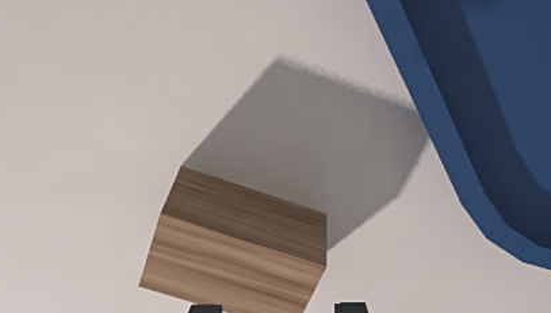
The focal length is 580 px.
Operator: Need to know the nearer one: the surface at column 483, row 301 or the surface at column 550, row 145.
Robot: The surface at column 550, row 145.
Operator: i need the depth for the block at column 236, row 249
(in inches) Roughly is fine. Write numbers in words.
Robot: Seven inches.
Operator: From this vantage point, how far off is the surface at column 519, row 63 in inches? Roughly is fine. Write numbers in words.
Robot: Seven inches.
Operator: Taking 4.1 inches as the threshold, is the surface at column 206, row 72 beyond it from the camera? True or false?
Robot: True.
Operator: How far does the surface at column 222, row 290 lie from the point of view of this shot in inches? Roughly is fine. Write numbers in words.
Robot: Seven inches.
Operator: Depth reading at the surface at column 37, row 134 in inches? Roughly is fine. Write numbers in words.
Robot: Eight inches.
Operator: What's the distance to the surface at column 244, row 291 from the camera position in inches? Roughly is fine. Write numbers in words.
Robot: Seven inches.
